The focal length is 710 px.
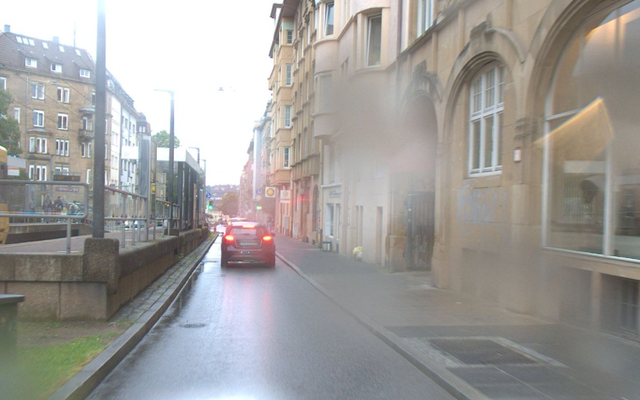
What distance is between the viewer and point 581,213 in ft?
35.9

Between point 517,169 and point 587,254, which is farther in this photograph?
point 517,169

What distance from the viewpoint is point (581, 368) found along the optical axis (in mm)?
7201

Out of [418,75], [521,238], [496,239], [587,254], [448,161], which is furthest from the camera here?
[418,75]

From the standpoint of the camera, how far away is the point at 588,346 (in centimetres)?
849

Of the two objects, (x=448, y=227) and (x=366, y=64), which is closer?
(x=448, y=227)

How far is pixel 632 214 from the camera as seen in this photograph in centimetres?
1117

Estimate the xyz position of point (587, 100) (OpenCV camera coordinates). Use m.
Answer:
(4.10, -1.45, 11.00)

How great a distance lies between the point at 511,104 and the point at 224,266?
1212 centimetres

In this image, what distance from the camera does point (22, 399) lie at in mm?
5716

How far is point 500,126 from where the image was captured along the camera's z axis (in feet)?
44.0

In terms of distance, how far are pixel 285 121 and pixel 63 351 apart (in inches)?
2013

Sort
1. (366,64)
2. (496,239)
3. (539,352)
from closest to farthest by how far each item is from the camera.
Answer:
(539,352) → (496,239) → (366,64)

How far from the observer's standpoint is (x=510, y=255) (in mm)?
12304

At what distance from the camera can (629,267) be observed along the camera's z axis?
8805 mm

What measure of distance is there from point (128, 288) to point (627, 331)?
726 cm

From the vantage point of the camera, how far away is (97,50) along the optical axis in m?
9.52

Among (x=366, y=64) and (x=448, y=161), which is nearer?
(x=448, y=161)

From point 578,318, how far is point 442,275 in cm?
542

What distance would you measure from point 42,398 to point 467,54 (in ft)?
36.1

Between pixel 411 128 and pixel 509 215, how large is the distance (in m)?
7.66

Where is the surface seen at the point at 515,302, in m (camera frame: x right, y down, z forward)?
(3.17, 1.58, 11.54)

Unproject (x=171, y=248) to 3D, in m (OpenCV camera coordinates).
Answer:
(-3.73, 1.15, 17.73)
